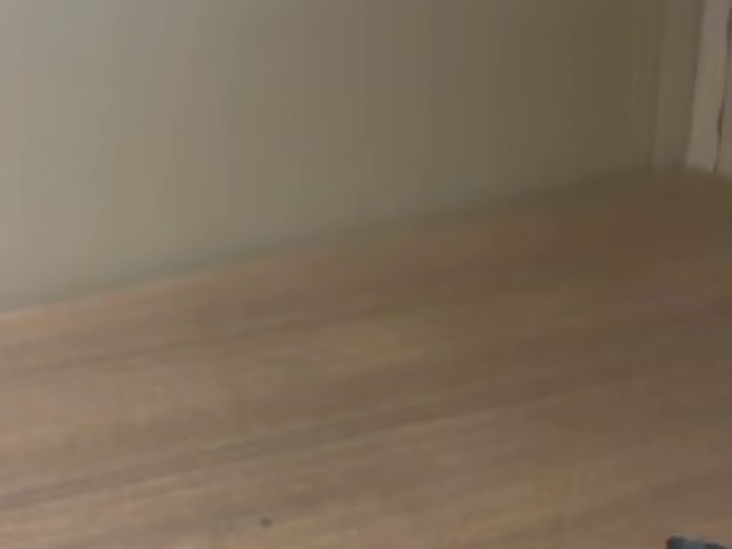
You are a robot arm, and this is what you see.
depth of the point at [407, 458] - 0.415 m
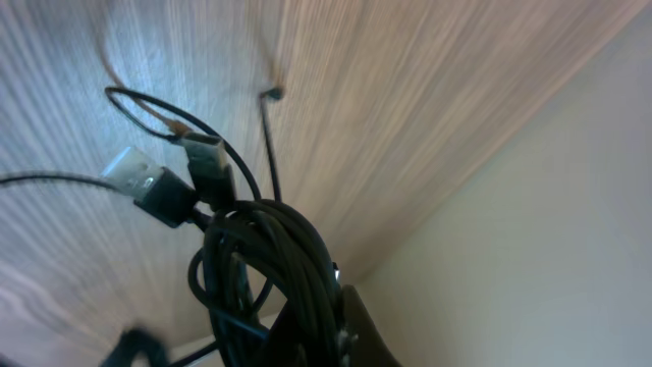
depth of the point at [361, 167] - 0.396 m
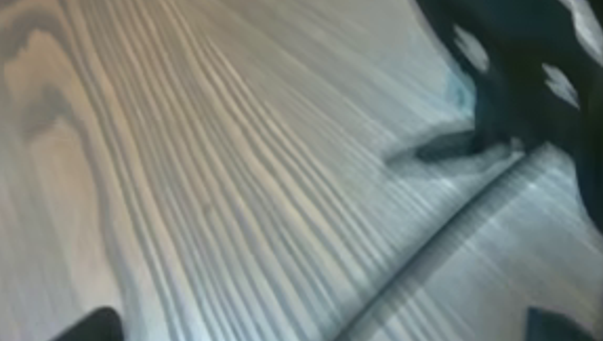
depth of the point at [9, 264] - 0.445 m
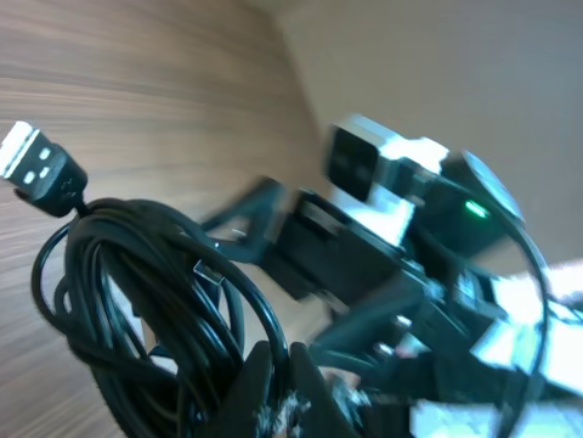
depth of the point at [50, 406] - 0.296 m
